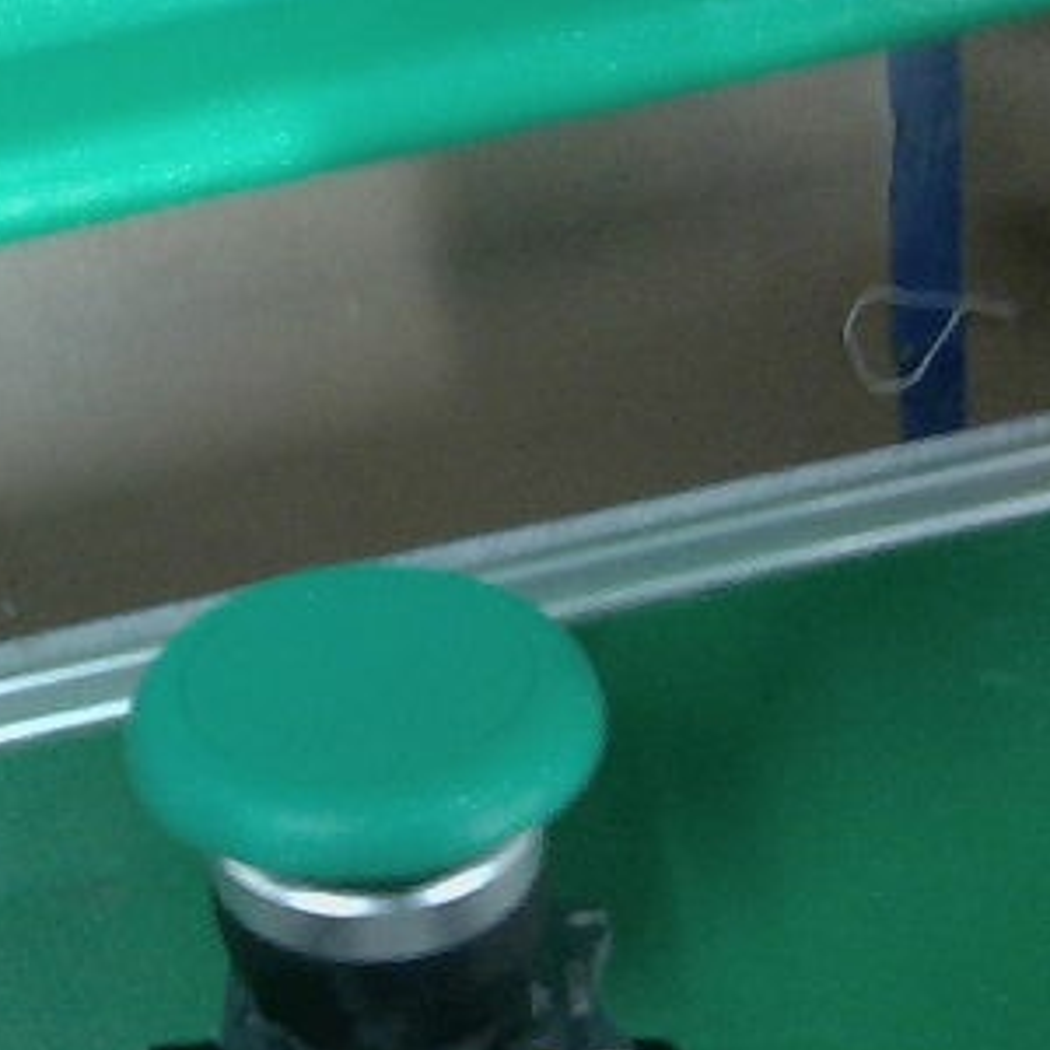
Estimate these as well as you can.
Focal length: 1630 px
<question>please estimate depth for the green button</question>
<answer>13.5 centimeters, roughly.</answer>
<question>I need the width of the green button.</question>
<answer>Roughly 4.0 centimeters.</answer>
